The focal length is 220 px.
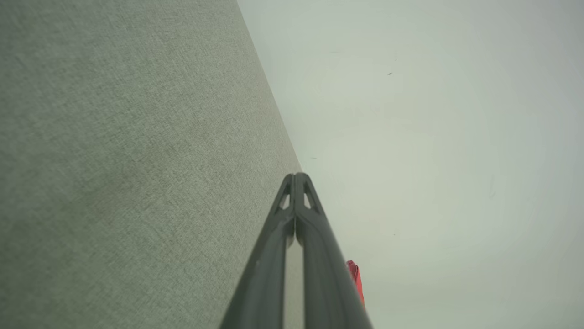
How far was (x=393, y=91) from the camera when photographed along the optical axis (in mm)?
521

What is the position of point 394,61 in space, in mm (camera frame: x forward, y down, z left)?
(513, -265, -240)

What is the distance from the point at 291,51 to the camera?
1.749ft

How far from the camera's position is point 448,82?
485 millimetres

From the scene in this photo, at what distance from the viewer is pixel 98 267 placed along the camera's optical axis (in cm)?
12.8

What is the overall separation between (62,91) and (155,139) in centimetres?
6.5

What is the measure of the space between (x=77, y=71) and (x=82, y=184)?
7.4 cm

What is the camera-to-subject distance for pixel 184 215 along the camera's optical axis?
19.3 cm

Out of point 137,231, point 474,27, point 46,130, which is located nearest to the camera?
point 46,130

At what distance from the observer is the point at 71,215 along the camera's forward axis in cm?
12.0

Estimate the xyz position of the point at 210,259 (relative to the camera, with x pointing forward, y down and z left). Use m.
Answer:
(0.209, 0.082, 0.078)

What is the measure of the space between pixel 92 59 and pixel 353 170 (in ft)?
1.794

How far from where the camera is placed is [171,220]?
0.588 feet

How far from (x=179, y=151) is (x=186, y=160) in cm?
1.0

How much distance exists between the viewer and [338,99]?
55.9 centimetres

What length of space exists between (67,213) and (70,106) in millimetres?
65

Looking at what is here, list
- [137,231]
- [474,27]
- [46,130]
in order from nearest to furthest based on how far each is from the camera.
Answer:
[46,130] → [137,231] → [474,27]

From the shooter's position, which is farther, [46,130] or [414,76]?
[414,76]

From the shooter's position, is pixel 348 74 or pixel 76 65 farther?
pixel 348 74

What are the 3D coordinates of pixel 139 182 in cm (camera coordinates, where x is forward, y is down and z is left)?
(16.1, 0.7, 11.4)

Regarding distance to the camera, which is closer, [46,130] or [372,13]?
[46,130]

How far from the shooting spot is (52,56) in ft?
0.402

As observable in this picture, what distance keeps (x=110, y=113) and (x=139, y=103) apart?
0.092ft
